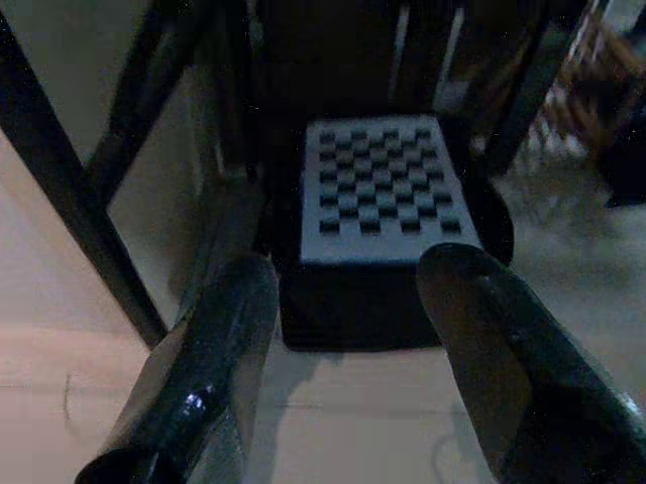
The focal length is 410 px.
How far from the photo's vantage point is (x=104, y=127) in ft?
1.301

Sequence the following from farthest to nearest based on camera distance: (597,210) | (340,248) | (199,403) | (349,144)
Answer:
(597,210)
(349,144)
(340,248)
(199,403)

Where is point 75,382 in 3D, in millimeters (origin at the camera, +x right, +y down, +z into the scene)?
(-444, 265, 728)

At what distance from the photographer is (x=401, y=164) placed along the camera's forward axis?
2.514 feet

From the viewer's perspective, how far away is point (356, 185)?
0.731 meters

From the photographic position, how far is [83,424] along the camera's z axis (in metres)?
0.687

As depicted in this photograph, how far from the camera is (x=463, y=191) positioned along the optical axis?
717 millimetres

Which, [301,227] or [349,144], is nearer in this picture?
[301,227]

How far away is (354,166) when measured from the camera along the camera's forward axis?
0.766m

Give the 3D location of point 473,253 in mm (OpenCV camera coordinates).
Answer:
(31, 4, 85)

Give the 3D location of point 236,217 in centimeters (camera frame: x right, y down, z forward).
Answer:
(-20.8, -4.4, 99.0)

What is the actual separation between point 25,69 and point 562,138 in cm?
133.7

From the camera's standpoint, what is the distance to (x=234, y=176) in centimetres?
109.0

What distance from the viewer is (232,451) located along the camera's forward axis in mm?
66

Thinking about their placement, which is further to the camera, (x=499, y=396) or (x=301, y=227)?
(x=301, y=227)

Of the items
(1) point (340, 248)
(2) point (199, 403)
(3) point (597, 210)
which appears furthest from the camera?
(3) point (597, 210)

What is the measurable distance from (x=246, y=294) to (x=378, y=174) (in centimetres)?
69.3

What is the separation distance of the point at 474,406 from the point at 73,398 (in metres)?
0.827

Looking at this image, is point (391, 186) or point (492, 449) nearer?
point (492, 449)

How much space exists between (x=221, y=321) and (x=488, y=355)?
0.151ft

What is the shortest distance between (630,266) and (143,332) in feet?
3.255

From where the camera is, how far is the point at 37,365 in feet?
2.445

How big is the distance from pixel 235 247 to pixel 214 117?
31.2cm
